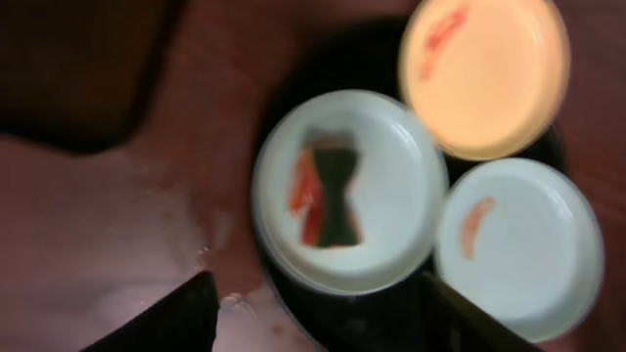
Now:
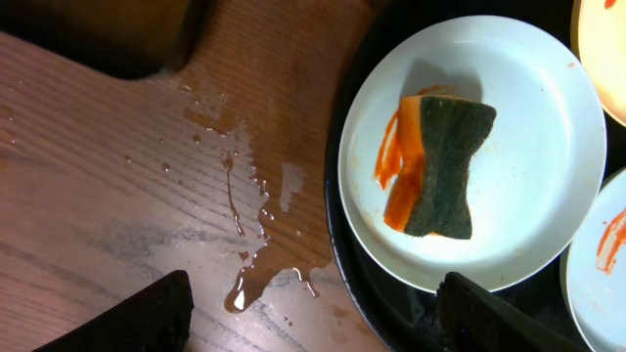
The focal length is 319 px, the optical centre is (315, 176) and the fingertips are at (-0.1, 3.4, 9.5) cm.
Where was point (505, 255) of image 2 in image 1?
[395, 257]
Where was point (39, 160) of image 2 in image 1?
out of view
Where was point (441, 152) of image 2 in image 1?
[332, 185]
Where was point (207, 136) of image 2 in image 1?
[149, 196]
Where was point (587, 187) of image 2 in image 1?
[437, 196]
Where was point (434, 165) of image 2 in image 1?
[329, 195]
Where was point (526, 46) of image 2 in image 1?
[380, 108]
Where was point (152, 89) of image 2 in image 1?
[101, 163]
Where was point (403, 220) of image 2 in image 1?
[314, 238]
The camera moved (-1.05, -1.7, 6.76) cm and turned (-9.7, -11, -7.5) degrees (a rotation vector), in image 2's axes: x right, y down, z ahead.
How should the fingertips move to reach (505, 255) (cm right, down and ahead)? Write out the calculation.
In image 1: (395, 257)
Lens distortion: small
Corrected for the turn = (395, 257) rotated by (9.7, 11, 7.5) degrees = (452, 219)
Disparity in x = 452 - 505 = -53 px
Pixels from centre = 452 - 315 = 137 px
Depth = (focal length × move right - pixels from centre × move ahead) / disparity = (319 × (-1.05) - 137 × 6.76) / (-53) = (-334.95 - 926.12) / (-53) = -1261.07 / (-53) = 23.8 cm
Right of the camera = (x - centre x) × depth / focal length = (505 - 315) × 23.8 / 319 = 14.2 cm
Down from the camera = (y - centre y) × depth / focal length = (255 - 176) × 23.8 / 319 = 5.9 cm
From the fingertips = (right, down, depth) - fingertips = (14.2, 5.9, 23.8) - (-0.1, 3.4, 9.5) = (14.3, 2.5, 14.3) cm
Would the fingertips close on that exact spot? no
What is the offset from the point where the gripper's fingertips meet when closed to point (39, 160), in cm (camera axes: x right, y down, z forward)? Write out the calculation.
In image 1: out of view, so can't triangulate
Estimated depth ≈ 20.5 cm
Right of the camera ≈ -18.0 cm
Down from the camera ≈ -1.1 cm
From the fingertips = (right, down, depth) - fingertips = (-18.0, -1.1, 20.5) - (-0.1, 3.4, 9.5) = (-17.9, -4.5, 11.0) cm
Would the fingertips close on that exact spot? no
